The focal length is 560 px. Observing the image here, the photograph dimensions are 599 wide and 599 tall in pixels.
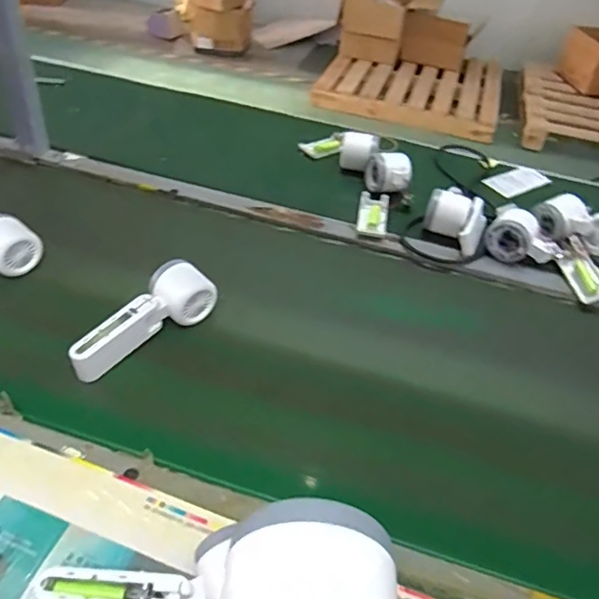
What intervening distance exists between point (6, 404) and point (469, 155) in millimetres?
838

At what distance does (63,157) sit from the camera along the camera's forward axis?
2.840ft

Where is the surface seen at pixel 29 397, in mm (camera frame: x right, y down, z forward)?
(-282, 103, 586)

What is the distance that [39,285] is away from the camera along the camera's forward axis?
26.31 inches

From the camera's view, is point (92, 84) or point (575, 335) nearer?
point (575, 335)

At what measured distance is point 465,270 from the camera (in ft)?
2.487

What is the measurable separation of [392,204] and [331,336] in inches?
10.90

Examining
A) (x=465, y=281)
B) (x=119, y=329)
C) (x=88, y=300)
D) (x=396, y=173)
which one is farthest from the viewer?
(x=396, y=173)

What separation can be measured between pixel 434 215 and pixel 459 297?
0.124 meters

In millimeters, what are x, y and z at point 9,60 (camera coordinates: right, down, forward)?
(-398, -328, 771)

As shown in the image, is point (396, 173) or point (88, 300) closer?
point (88, 300)

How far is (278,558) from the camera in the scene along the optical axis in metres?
0.175

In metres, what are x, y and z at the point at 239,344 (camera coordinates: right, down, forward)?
(-0.068, 0.051, 0.635)

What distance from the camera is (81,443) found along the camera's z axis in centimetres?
50.1

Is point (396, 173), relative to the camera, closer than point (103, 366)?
No

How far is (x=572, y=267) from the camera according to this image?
75.2 cm

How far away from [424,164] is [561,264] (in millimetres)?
298

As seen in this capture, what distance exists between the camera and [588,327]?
0.715 meters

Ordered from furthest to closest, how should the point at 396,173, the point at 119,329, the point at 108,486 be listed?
1. the point at 396,173
2. the point at 119,329
3. the point at 108,486

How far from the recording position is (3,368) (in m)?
0.599

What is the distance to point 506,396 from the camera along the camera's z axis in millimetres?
625

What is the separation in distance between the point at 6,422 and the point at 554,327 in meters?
0.635

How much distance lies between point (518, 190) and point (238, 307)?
0.540m
